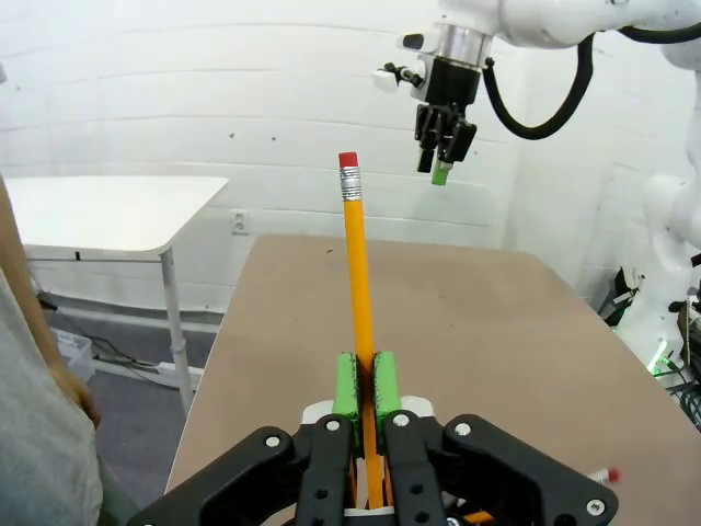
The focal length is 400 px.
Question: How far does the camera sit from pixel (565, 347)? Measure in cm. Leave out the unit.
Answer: 49.1

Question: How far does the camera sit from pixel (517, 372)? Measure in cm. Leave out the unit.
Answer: 44.1

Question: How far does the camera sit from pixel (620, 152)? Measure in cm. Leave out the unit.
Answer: 163.7

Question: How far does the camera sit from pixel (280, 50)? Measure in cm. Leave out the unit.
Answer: 141.2

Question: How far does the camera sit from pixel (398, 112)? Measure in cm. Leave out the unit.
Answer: 154.7

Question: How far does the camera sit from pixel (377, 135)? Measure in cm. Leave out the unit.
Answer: 159.0

